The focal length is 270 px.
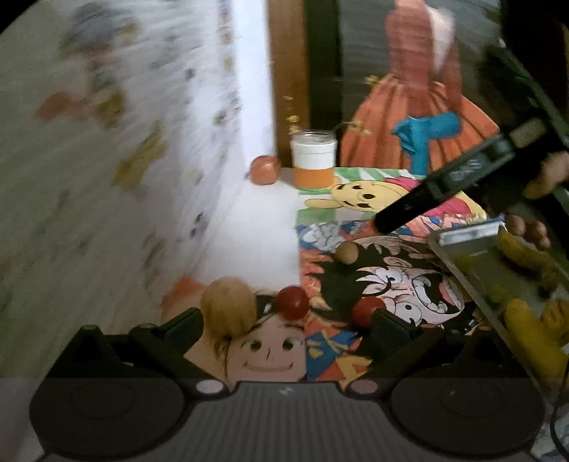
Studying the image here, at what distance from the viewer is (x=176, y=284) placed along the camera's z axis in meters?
0.233

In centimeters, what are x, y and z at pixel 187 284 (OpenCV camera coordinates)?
(-10.8, 4.1, 27.2)

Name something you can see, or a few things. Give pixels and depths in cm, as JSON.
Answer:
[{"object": "tray", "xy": [462, 236], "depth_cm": 33.4}, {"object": "picture-covered worktop", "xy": [270, 227], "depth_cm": 39.2}]

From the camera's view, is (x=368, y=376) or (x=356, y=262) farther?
(x=356, y=262)

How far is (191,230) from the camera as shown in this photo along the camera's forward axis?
10.45 inches

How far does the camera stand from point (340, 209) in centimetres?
43.5

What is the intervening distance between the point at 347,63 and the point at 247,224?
593mm

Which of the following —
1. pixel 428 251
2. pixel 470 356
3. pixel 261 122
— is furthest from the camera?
pixel 261 122

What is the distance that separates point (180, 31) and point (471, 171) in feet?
0.857

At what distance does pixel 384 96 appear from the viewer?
664mm

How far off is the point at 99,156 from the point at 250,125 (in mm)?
485

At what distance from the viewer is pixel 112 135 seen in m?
0.120

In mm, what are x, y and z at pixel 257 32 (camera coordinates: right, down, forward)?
(-64, -459, 423)

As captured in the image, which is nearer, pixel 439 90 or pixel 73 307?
pixel 73 307

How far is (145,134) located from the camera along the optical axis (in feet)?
0.509

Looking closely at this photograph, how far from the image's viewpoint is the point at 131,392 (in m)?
0.048

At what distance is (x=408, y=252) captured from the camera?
12.91 inches

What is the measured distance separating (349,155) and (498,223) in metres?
0.538
